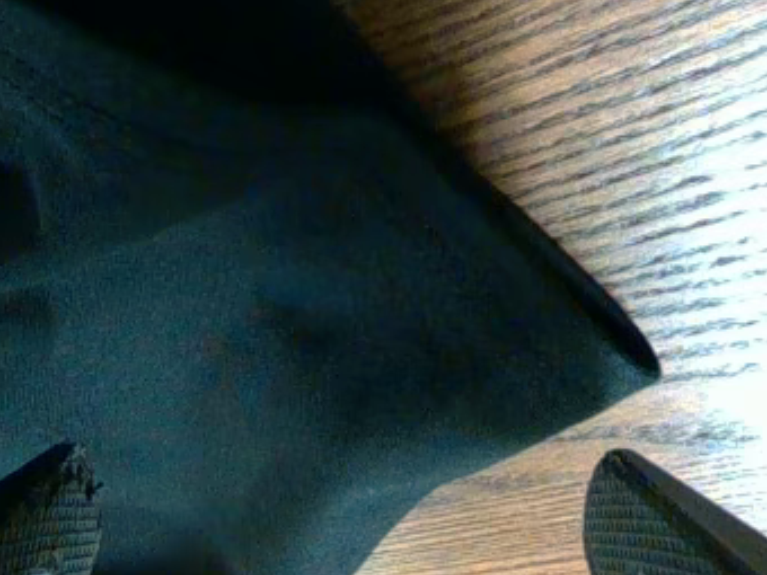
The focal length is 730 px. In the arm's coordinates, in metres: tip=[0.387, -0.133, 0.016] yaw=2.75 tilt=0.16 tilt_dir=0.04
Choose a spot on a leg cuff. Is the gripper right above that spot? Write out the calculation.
Leg cuff: at (531, 321)
Going straight down, the gripper lands at: (359, 381)
Gap right in the picture ≈ 0.025 m
Gap up in the picture ≈ 0.013 m
Picture right, in the arm's axes = (cos(yaw), sin(yaw)) = (cos(2.75), sin(2.75)) = (-0.924, 0.382)
Picture up, in the arm's axes = (-sin(yaw), cos(yaw)) = (-0.382, -0.924)
Move = gap right × picture right + gap up × picture up = 0.025 × (-0.924, 0.382) + 0.013 × (-0.382, -0.924) = (-0.028, -0.002) m
Goal = tip + move = (0.387, -0.133) + (-0.028, -0.002) = (0.359, -0.135) m
Distance to move = √((-0.028)² + (-0.002)²) = 0.028 m
Lined up (within 0.02 m)? 0.028 ≥ 0.02, so no
